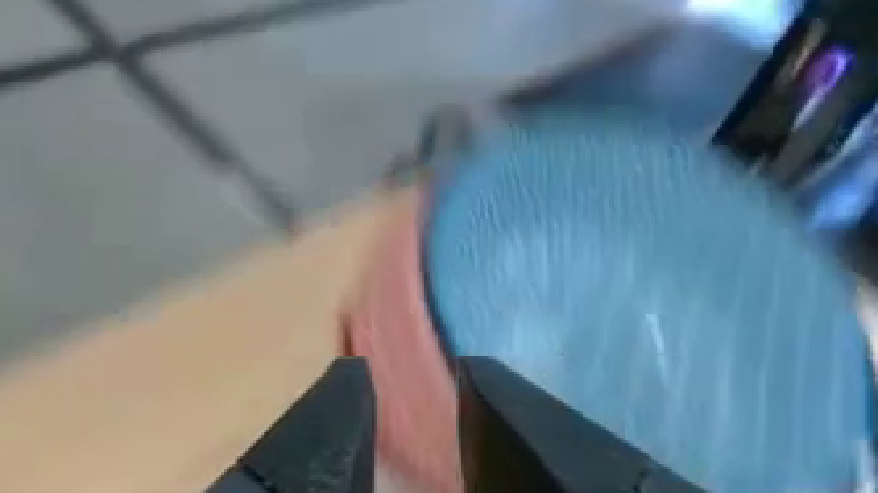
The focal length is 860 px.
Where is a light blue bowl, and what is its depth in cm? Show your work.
Pixel: (631, 275)
Edge pixels: (443, 177), (873, 407)
Size in pixels = sqrt((873 - 443)^2 + (407 - 177)^2) = 488 px
Actual size: about 12.6 cm
Depth = focal length * actual size / size in pixels = 860 * 12.6 / 488 = 22.2 cm
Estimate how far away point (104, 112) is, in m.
1.914
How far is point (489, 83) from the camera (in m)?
2.408
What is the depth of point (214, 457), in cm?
26.8
